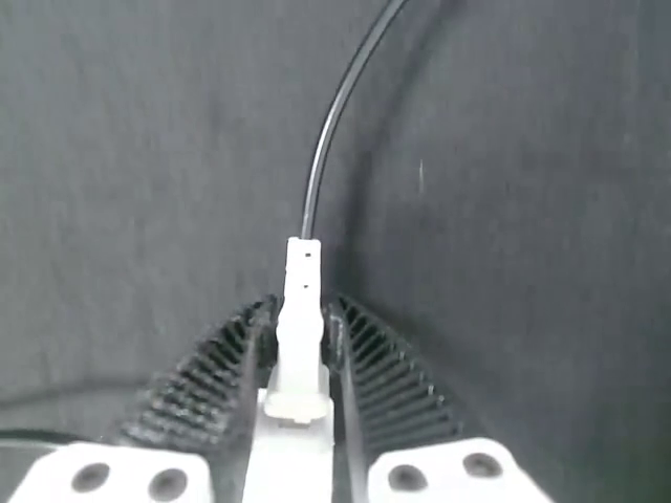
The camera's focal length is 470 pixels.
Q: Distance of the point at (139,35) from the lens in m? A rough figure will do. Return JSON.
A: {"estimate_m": 0.14}
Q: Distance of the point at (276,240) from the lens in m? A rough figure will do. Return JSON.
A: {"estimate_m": 0.14}
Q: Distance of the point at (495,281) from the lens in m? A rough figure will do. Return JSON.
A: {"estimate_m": 0.14}
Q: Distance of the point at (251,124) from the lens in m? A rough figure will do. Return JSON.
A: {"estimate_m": 0.14}
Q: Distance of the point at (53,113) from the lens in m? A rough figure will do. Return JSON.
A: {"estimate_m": 0.14}
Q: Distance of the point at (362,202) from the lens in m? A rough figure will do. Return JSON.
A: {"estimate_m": 0.14}
